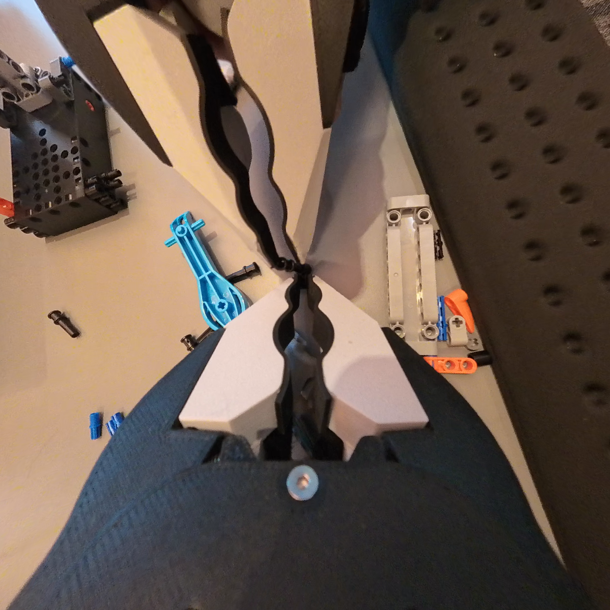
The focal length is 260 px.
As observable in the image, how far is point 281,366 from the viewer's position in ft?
0.259

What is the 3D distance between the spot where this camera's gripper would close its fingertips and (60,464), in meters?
0.200

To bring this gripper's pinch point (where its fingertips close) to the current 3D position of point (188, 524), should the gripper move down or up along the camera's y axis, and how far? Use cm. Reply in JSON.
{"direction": "down", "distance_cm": 5.3}

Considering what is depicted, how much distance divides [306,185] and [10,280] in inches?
9.76

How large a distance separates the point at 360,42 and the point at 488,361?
0.482 feet

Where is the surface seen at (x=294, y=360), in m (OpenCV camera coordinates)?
(-0.006, 0.033, 0.150)

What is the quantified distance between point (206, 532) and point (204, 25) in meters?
0.149

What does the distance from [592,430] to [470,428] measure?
0.300ft

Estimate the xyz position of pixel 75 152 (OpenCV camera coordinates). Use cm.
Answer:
(-15.7, -10.5, 17.6)

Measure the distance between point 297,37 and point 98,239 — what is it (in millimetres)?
190

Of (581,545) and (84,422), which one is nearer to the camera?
(581,545)

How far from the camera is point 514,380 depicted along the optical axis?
0.120 metres

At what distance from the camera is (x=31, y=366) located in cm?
18.2

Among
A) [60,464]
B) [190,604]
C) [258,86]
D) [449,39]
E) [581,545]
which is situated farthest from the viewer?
[60,464]

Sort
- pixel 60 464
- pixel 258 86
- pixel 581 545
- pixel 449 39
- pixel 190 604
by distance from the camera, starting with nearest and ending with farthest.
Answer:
pixel 190 604
pixel 258 86
pixel 581 545
pixel 449 39
pixel 60 464

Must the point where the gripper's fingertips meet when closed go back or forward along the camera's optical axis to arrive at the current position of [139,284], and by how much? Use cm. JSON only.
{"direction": "forward", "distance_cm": 2.5}

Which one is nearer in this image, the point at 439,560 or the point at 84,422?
the point at 439,560

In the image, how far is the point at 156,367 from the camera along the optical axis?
0.541ft

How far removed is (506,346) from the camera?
12.1cm

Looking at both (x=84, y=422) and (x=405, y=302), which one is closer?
(x=405, y=302)

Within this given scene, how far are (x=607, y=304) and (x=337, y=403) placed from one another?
0.429 feet

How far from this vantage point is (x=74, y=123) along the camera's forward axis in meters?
0.175

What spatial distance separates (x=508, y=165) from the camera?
12.5 cm

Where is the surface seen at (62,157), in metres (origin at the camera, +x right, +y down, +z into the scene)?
(-0.165, -0.100, 0.174)

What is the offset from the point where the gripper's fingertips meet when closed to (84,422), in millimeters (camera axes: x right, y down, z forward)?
(-145, 93, 17)

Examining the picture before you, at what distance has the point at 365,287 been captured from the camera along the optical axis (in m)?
0.149

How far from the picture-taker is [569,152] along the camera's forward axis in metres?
0.122
